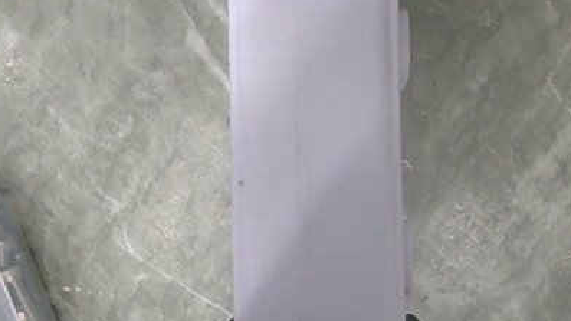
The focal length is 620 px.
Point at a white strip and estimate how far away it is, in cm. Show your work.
Position in the image: (321, 305)
Endpoints: (235, 248), (402, 245)
Span in the image = √((402 - 235)² + (248 - 245)²) = 167 px
Real span ≈ 2.8 cm
Depth = focal length · real span / span in the image = 620 · 2.8 / 167 = 10.4 cm
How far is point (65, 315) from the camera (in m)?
0.252
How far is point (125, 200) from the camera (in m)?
0.239
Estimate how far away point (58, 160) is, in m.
0.233
